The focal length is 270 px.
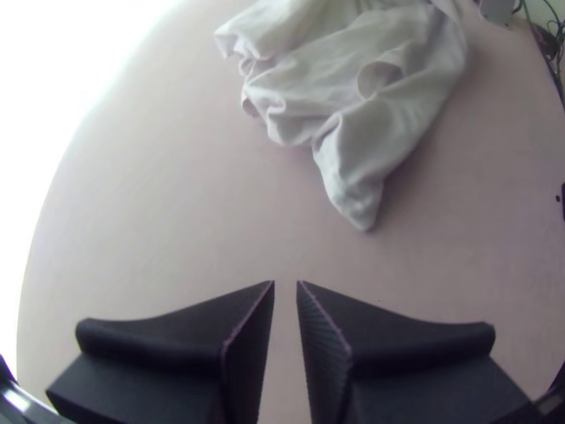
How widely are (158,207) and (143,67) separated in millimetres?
293

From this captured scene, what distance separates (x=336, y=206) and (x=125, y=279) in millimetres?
224

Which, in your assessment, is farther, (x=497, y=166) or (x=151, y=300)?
(x=151, y=300)

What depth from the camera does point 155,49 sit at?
0.387 m

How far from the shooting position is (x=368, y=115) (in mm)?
178

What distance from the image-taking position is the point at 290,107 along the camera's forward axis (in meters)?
0.200

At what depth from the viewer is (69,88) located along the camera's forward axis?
41.8 centimetres

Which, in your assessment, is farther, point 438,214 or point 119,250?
point 119,250

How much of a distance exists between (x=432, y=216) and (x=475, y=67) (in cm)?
20.6

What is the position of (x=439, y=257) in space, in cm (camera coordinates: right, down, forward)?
(12.1, 3.4, 18.3)

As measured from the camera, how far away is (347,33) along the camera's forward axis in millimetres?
201

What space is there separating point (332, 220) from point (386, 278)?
0.063 meters

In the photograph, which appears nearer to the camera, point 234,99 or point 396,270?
point 396,270

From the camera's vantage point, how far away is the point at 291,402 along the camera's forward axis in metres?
0.174

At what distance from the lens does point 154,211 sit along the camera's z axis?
262mm

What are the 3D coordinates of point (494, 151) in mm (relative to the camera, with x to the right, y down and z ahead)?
(200, -59, 193)

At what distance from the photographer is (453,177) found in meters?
0.198

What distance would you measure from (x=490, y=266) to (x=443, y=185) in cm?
7.9

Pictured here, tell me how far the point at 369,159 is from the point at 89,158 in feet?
1.289

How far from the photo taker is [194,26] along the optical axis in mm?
378

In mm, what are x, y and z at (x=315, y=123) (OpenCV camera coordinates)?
(25, -68, 199)
